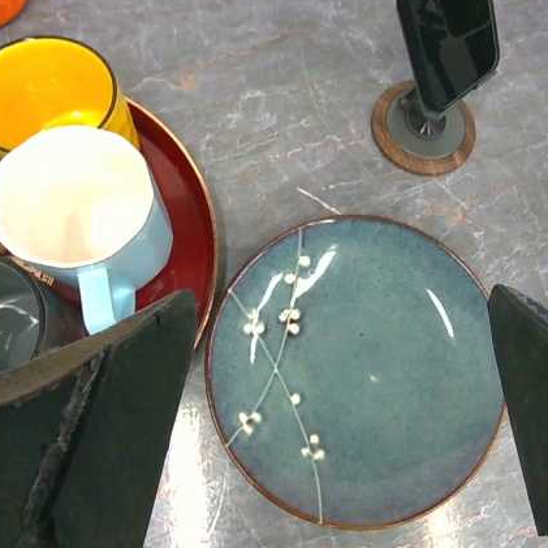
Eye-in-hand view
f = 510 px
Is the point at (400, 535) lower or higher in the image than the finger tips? lower
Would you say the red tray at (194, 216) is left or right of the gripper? left
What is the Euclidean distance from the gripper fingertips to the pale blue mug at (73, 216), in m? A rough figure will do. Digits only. 0.19
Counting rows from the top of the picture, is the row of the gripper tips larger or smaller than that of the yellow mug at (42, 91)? larger
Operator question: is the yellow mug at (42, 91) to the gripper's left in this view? yes
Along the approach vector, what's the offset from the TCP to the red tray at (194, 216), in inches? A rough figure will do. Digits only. 7
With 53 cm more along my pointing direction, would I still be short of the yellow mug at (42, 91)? no
